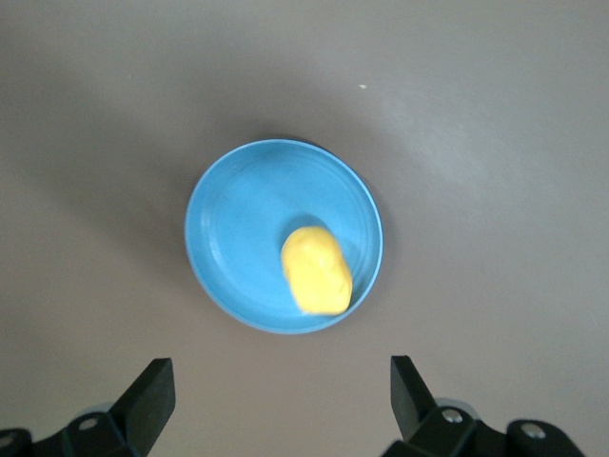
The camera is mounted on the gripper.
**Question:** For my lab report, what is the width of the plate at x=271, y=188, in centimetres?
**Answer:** It's about 20.0 centimetres across.

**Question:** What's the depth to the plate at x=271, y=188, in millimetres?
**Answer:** I'd say 371 millimetres.

